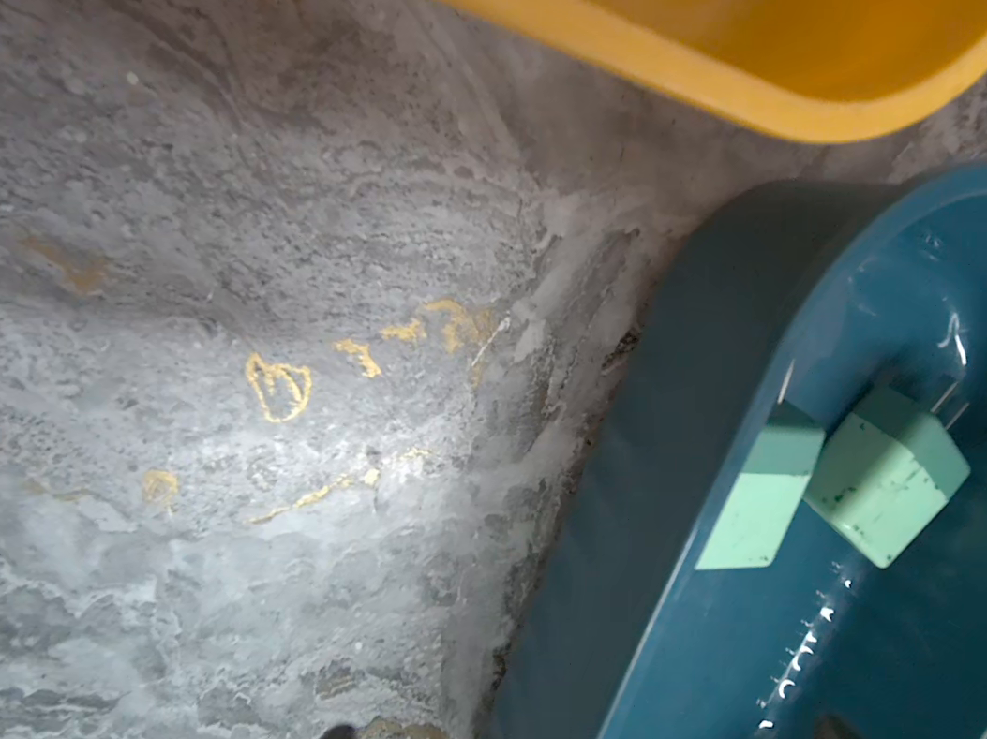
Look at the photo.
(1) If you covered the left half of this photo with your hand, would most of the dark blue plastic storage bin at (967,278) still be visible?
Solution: yes
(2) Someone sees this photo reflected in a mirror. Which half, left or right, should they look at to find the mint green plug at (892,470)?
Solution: left
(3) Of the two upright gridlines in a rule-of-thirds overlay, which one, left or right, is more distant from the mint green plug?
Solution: left
